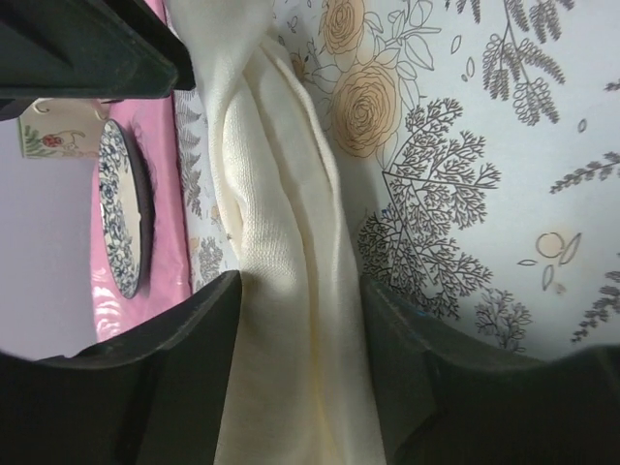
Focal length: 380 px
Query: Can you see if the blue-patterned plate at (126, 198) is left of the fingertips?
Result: yes
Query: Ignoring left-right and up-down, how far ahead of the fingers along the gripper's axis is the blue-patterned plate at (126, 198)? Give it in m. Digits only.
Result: 0.261
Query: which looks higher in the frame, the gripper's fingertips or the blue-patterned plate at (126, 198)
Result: the blue-patterned plate at (126, 198)
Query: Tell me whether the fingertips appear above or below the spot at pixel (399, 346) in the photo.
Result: above
